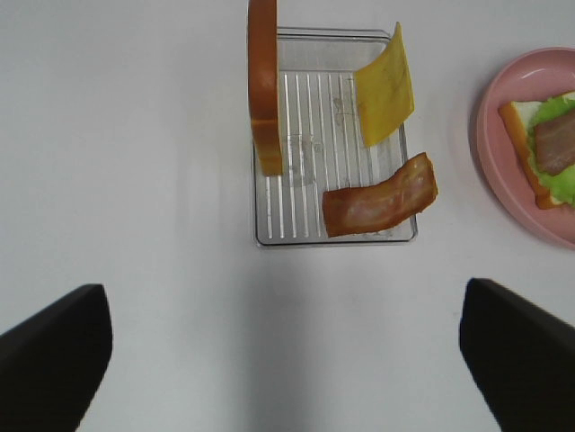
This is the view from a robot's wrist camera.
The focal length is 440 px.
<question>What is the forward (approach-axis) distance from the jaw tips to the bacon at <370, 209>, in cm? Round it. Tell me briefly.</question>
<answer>That'd be 27 cm.</answer>
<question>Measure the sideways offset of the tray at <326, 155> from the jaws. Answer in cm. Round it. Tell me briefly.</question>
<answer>It's 4 cm right.</answer>
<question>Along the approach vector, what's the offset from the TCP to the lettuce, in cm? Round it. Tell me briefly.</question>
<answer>Approximately 29 cm.</answer>
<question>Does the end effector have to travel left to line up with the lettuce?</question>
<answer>no</answer>
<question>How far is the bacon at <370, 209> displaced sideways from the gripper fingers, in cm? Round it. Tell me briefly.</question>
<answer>Best guess: 8 cm right.</answer>
